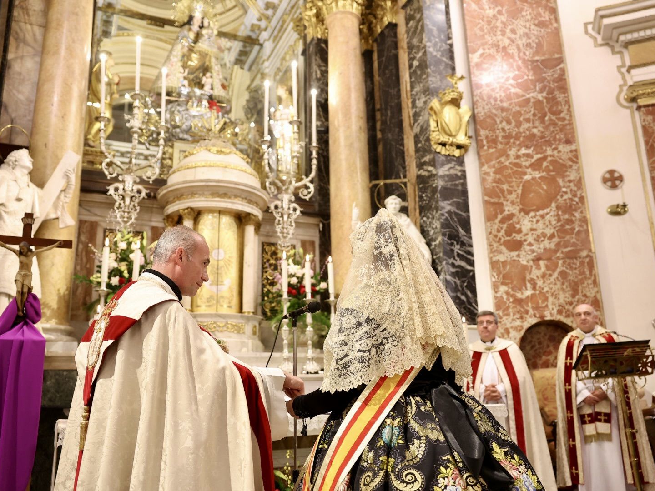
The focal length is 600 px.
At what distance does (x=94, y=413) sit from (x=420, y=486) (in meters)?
1.37

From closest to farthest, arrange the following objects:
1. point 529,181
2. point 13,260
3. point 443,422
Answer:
point 443,422
point 13,260
point 529,181

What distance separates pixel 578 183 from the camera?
7.50m

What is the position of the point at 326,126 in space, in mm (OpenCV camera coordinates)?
(-10, -1851, 9345)

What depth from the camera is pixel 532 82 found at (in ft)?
26.2

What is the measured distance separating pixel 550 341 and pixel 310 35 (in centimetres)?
597

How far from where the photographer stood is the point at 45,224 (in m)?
6.05

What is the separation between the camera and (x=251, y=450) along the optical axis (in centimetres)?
252

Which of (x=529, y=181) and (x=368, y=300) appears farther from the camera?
(x=529, y=181)

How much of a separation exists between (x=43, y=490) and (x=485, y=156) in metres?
6.14

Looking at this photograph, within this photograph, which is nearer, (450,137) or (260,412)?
(260,412)

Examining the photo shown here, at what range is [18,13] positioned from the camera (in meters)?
7.18

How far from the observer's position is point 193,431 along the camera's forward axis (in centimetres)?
245

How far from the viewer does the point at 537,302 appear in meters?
7.22

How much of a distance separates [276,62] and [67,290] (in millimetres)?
6443

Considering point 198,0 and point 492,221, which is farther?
point 198,0

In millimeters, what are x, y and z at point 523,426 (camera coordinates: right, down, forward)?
(1777, 1645, 5445)

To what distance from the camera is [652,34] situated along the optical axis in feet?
25.2

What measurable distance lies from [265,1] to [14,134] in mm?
5888

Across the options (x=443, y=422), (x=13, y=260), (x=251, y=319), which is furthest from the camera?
(x=251, y=319)

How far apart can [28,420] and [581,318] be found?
495cm

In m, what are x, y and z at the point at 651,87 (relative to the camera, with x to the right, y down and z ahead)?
(4.05, -1.99, 7.49)

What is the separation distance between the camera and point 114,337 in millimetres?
2528
